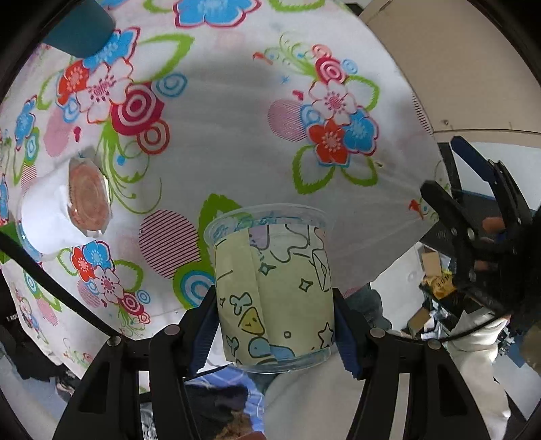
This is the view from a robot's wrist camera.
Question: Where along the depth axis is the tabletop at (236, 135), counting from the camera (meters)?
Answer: 0.141 m from the camera.

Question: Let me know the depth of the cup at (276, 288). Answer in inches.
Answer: The cup at (276, 288) sits about 3.3 in away.

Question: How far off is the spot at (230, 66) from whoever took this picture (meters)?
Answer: Close to 0.121 m.

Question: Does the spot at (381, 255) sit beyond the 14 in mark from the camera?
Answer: no

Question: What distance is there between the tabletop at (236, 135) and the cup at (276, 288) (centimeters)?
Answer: Roughly 11.6 cm.

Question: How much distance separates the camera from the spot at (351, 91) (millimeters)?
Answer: Roughly 137 mm from the viewpoint.

